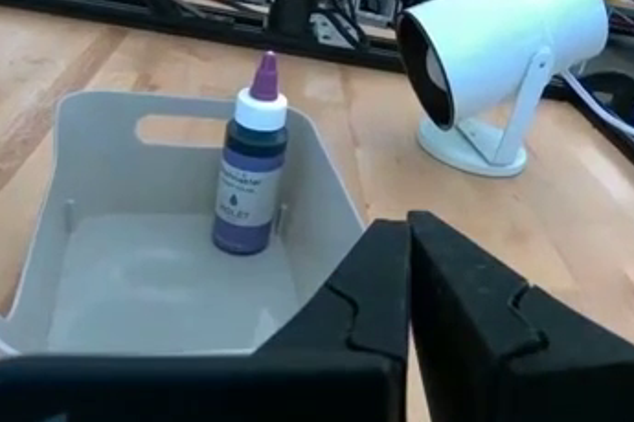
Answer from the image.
[request] Suppose the white lamp at (x=502, y=33) is centered in the frame; which way should the camera turn to center the dark food coloring bottle at (x=254, y=145) instead, right or left?
[reply] left
[request] If I tell a helper to swap the dark food coloring bottle at (x=254, y=145) with the white lamp at (x=502, y=33), in which direction would they carry the dark food coloring bottle at (x=254, y=145) across the image, left or right?
[reply] right
